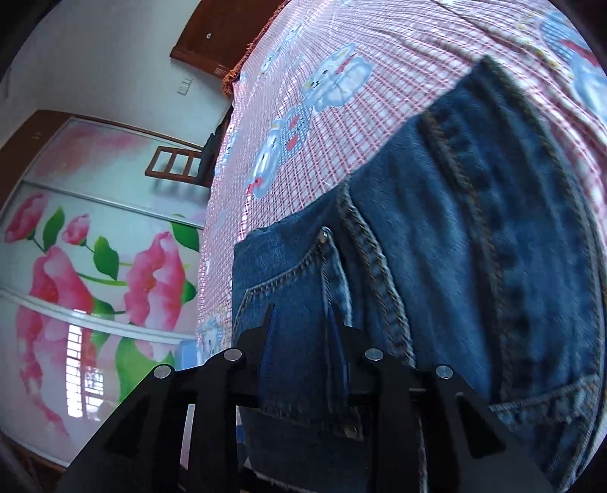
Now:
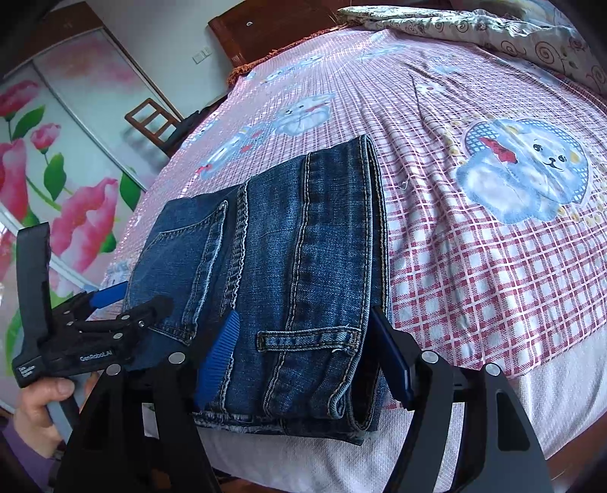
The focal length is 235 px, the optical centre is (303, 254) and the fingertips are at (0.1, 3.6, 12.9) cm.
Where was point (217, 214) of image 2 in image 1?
[321, 249]
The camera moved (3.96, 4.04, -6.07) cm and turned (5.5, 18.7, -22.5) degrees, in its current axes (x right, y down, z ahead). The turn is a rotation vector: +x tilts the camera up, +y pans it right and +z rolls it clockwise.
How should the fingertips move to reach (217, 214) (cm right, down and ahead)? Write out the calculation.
In image 1: (321, 249)
Lens distortion: small
With the camera's turn undone = (321, 249) rotated by (-5.5, -18.7, 22.5) degrees = (241, 264)
Parallax in y = 264 − 214 = 50 px
Pixels from centre = 264 − 254 = 10 px
Depth = (focal length × move down − pixels from centre × move ahead) ÷ parallax = (235 × 4.04 − 10 × (-6.07)) ÷ 50 = (949.4 − (-60.7)) ÷ 50 = 1010.1 ÷ 50 = 20.2 cm
Right of the camera ≈ -7.8 cm
Down from the camera ≈ -3.7 cm
Offset = (right, down, depth) − fingertips = (-7.8, -3.7, 20.2) − (0.1, 3.6, 12.9) = (-7.9, -7.3, 7.3) cm
Between the fingers? no
